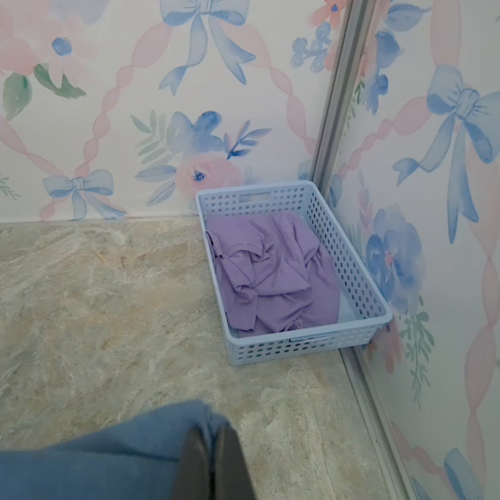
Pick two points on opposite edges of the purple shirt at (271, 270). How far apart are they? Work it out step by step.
True span ≈ 22.8 cm
Opposite edges: (217, 278), (333, 261)
Apparent span = √((333 − 217)² + (278 − 261)²) = 117 px
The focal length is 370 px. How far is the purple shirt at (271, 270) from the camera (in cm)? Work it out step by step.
Depth = focal length × true span / apparent span = 370 × 22.8 / 117 = 72.1 cm
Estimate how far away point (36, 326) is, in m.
0.622
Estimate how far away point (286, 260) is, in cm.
70.6
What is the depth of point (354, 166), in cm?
66.5
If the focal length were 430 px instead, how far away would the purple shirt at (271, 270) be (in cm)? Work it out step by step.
Depth = focal length × true span / apparent span = 430 × 22.8 / 117 = 83.8 cm
